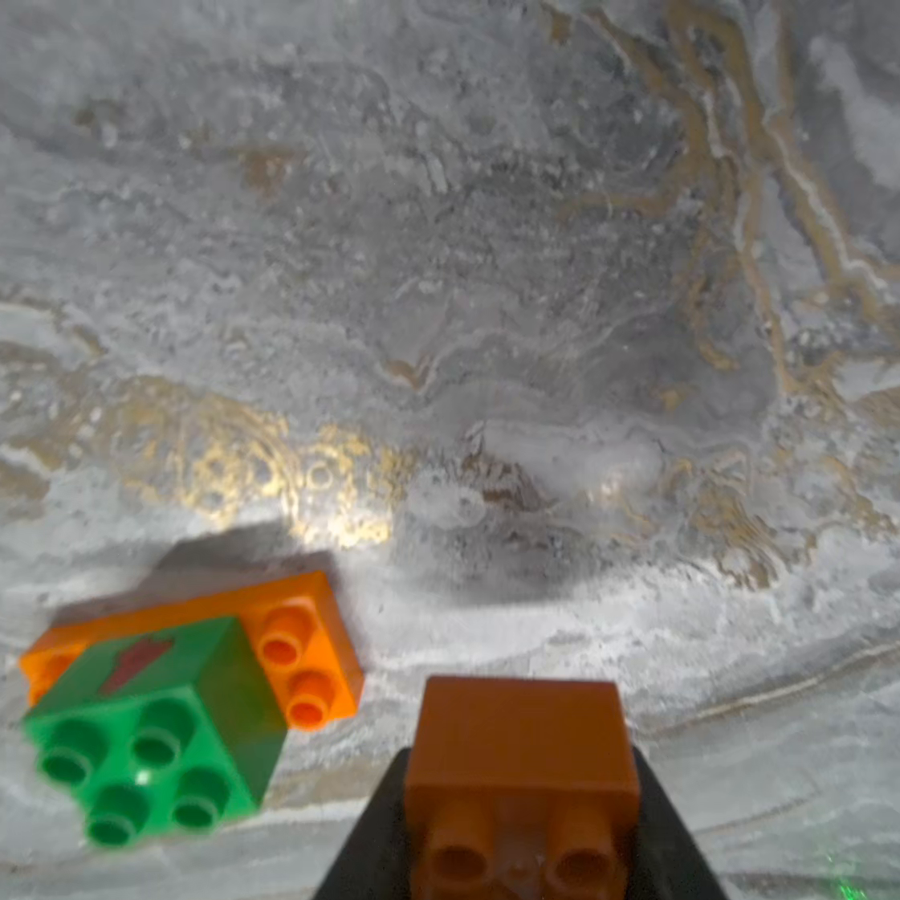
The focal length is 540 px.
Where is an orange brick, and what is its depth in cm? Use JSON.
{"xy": [522, 797], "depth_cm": 7.4}
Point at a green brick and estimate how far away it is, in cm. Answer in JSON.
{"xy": [157, 727], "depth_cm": 9.5}
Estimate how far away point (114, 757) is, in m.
0.099
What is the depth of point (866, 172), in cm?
9.8
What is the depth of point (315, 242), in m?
0.096
